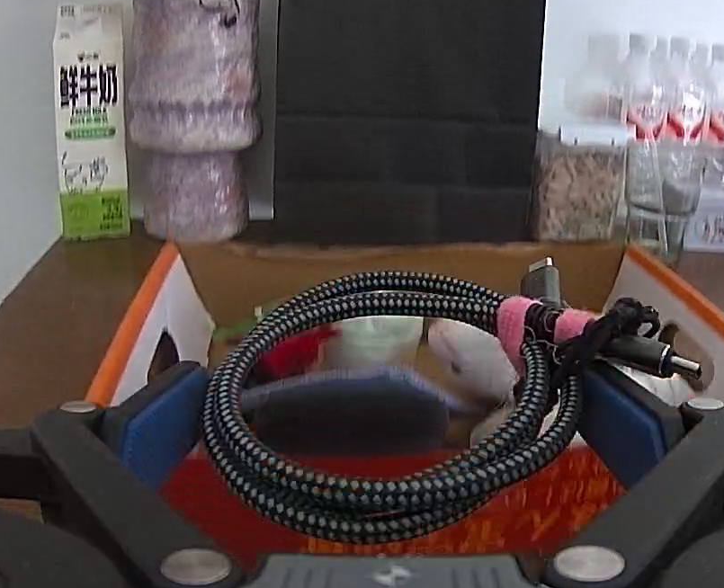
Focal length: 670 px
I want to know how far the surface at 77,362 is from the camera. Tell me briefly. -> Relative to the camera, the surface at 77,362 sits at a depth of 43 cm.
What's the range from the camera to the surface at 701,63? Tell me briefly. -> The distance from the camera to the surface at 701,63 is 71 cm.
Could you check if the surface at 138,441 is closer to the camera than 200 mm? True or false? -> True.
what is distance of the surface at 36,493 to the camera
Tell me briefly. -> From where the picture was taken, the surface at 36,493 is about 9 cm away.
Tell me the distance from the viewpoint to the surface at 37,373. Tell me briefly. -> The z-distance from the camera to the surface at 37,373 is 41 cm.
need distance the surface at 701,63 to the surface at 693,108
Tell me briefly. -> The straight-line distance between the surface at 701,63 and the surface at 693,108 is 6 cm.
